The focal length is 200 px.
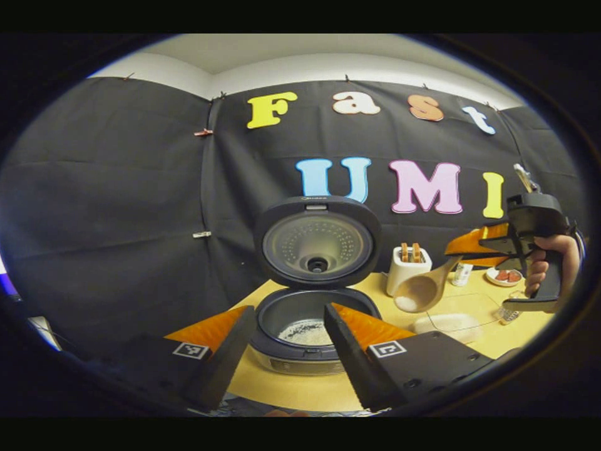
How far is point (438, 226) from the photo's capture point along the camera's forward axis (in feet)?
2.54

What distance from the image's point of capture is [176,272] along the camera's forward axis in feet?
2.94

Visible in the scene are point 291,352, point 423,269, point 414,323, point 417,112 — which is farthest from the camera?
point 417,112

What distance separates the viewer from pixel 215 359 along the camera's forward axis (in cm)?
6.4

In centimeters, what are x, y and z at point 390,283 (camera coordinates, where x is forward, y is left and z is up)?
(62.7, -31.9, -22.9)

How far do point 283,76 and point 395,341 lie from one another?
4.510 feet

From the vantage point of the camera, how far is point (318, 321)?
42.1 cm

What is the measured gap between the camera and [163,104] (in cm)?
68.6

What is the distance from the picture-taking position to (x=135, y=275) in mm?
666

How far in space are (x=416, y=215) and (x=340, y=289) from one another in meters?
0.62

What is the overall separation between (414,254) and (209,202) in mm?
1050

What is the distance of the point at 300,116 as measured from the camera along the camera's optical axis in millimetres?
887

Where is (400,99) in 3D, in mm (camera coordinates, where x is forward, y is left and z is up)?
(725, -517, 716)

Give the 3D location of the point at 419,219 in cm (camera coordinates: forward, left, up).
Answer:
(80.4, -54.7, 3.2)

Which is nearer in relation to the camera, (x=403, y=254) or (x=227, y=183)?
(x=403, y=254)

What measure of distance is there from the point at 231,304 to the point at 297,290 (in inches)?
35.75

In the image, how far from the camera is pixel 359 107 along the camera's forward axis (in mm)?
798

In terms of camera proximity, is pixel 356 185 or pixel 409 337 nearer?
pixel 409 337

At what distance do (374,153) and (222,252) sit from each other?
1006 mm

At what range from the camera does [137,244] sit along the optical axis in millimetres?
691

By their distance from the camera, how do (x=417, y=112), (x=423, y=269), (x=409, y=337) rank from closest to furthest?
(x=409, y=337) < (x=423, y=269) < (x=417, y=112)

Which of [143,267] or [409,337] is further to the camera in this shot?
[143,267]

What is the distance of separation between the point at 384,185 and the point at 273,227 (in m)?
0.67
